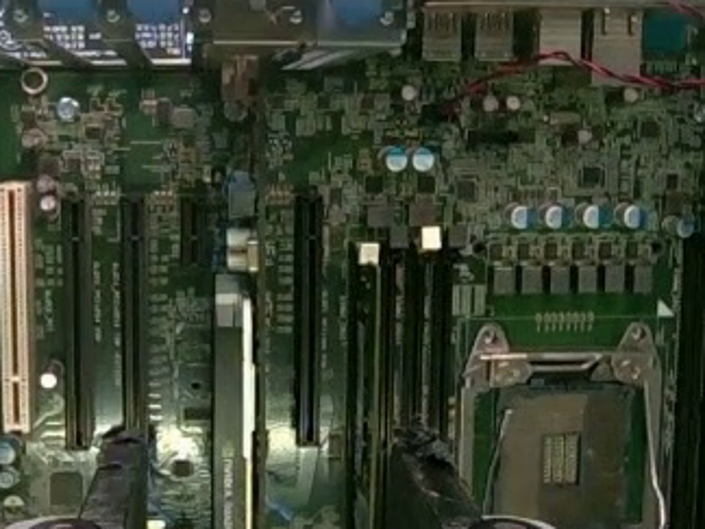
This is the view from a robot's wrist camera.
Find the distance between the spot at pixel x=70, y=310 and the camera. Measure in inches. 11.5 in
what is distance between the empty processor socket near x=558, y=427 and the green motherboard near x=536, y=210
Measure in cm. 8.1 cm
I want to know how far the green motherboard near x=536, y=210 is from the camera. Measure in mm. 320 mm
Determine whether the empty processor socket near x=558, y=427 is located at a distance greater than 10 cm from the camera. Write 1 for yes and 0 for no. 1
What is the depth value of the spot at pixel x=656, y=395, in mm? 340 mm
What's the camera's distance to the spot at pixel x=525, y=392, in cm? 33.0 cm
